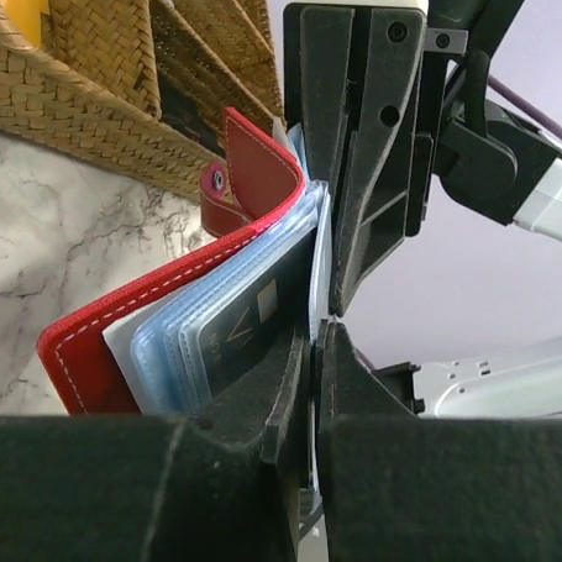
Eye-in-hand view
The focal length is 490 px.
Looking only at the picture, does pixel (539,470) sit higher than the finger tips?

no

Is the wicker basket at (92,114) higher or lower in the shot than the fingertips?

higher

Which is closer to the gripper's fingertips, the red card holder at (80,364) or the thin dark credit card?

the thin dark credit card

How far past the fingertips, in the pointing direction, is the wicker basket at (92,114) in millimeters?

about 115 mm

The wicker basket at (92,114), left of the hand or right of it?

left

